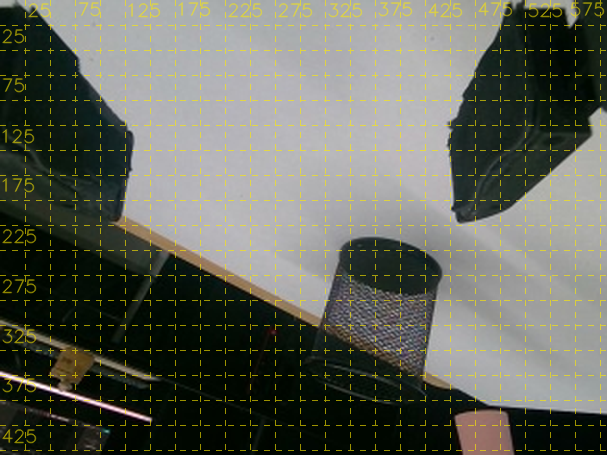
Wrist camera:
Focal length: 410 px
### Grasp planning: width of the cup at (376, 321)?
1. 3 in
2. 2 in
1

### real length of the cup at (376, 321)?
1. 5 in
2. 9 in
1

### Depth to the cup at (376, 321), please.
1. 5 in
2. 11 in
2

